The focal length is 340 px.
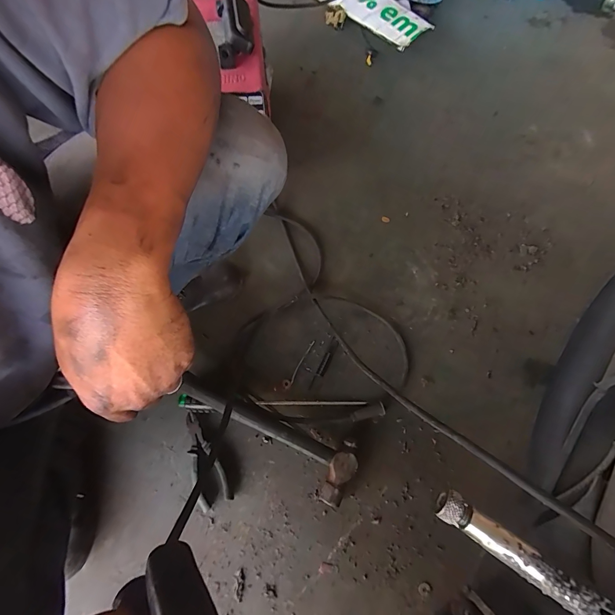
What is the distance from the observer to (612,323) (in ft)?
2.04

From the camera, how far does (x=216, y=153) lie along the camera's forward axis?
0.31 metres

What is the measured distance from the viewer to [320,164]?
770 mm

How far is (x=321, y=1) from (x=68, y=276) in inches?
44.43

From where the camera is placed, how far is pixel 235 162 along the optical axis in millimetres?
312

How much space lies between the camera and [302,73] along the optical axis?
869 mm

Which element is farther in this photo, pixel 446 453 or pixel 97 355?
pixel 446 453

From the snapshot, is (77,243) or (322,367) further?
(322,367)

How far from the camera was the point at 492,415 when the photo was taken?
61.4cm

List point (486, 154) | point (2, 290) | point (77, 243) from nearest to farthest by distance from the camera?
point (77, 243) < point (2, 290) < point (486, 154)

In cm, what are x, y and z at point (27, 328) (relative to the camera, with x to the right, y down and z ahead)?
(-23.6, 1.8, 28.9)

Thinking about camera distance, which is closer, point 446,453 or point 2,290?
point 2,290

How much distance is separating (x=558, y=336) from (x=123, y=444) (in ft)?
2.72

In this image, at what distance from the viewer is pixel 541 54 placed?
36.68 inches

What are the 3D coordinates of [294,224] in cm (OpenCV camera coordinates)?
(-2.7, -17.5, 72.7)

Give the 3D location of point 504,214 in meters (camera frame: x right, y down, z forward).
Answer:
(0.428, -0.203, 0.747)

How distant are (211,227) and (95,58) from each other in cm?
15.4

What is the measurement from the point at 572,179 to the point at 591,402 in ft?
1.80

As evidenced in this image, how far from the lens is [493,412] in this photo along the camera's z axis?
2.021ft

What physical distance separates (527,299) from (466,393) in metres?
0.23

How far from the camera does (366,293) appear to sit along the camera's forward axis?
0.69 metres

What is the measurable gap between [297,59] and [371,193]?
44.4 cm

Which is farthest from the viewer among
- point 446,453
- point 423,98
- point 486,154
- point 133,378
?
point 423,98
